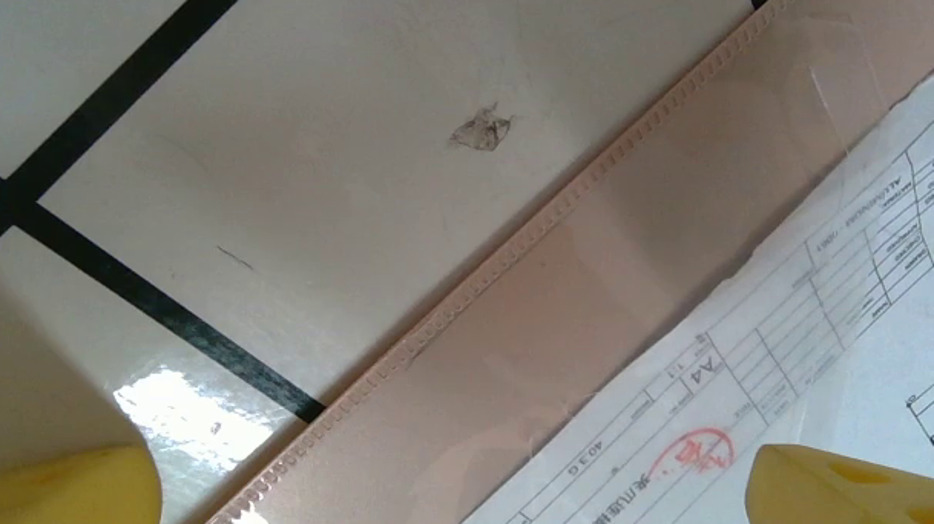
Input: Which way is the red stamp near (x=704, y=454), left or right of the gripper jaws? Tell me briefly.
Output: Hmm, right.
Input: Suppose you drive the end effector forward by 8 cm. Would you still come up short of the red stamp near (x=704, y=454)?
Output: Nope.
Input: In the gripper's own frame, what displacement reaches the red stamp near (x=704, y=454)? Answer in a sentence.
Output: Move 5.8 cm to the right, 2.9 cm down and 3.4 cm forward.
